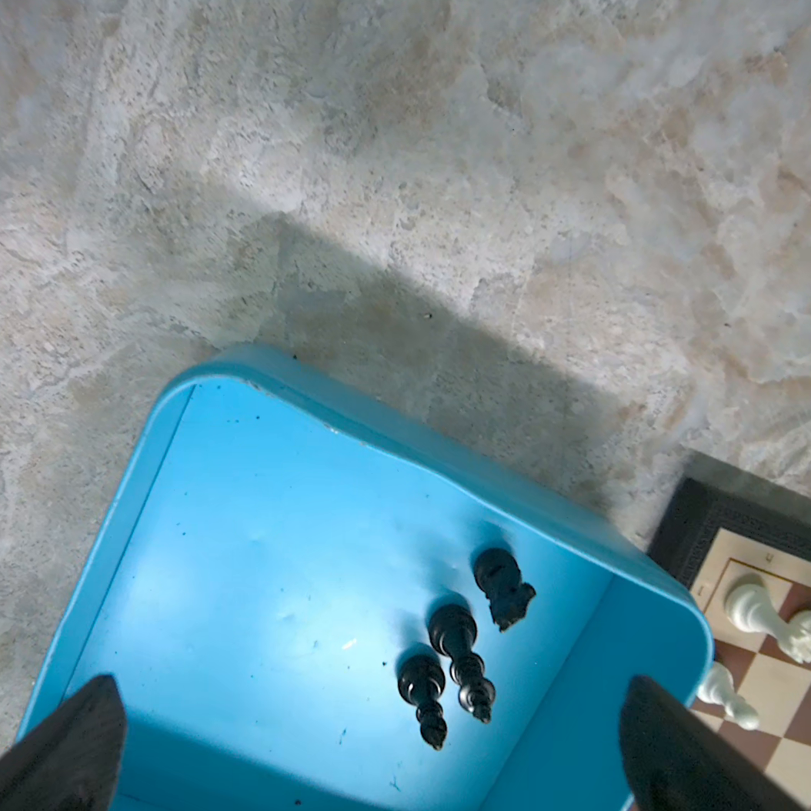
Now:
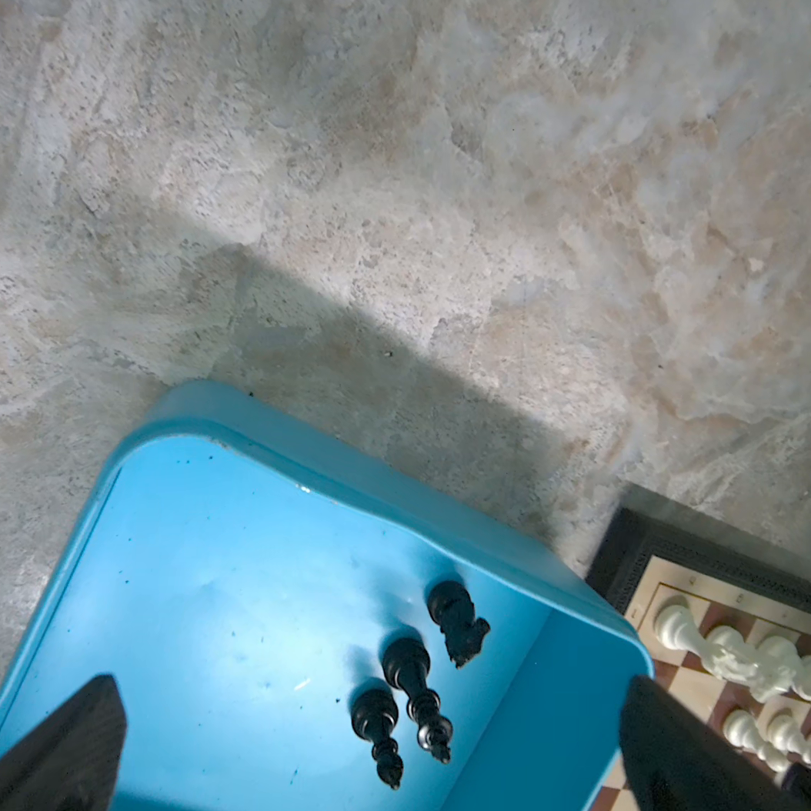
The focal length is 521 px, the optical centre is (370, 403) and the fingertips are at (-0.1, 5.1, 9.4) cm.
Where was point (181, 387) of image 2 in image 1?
[229, 349]
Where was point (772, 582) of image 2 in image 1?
out of view
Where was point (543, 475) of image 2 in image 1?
[596, 442]
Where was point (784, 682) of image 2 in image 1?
out of view
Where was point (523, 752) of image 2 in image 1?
[577, 726]
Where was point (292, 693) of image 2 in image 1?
[340, 653]
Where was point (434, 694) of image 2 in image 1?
[478, 658]
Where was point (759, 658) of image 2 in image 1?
out of view
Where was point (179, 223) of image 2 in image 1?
[226, 195]
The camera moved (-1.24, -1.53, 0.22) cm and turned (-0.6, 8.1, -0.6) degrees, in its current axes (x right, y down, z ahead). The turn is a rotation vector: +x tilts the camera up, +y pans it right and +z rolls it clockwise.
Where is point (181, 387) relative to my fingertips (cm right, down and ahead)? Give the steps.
Match in image 1: (229, 349)
Lens distortion: small
With the camera's turn undone = (229, 349) rotated by (0.6, -8.1, 0.6) degrees = (147, 339)
Shift in y = 339 - 387 = -48 px
Pixels from centre = 339 - 403 = -64 px
Depth = (focal length * move down - pixels from centre * move ahead) / shift = (521 * (-1.53) - (-64) * 0.22) / (-48) = (-797.13 - (-14.08)) / (-48) = -783.05 / (-48) = 16.3 cm
Right of the camera = (x - centre x) * depth / focal length = (181 - 370) * 16.3 / 521 = -5.9 cm
Down from the camera = (y - centre y) * depth / focal length = (387 - 403) * 16.3 / 521 = -0.5 cm
From the fingertips = (right, down, depth) - fingertips = (-5.9, -0.5, 16.3) - (-0.1, 5.1, 9.4) = (-5.8, -5.6, 6.9) cm
Is that point where the fingertips would close? no
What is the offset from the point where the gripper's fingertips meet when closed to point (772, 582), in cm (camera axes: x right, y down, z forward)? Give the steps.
Match in image 1: out of view, so can't triangulate
Depth by eye ~ 23.8 cm
Right of the camera ~ 18.5 cm
Down from the camera ~ 7.6 cm
From the fingertips = (right, down, depth) - fingertips = (18.5, 7.6, 23.8) - (-0.1, 5.1, 9.4) = (18.6, 2.5, 14.4) cm
Is that point where the fingertips would close? no
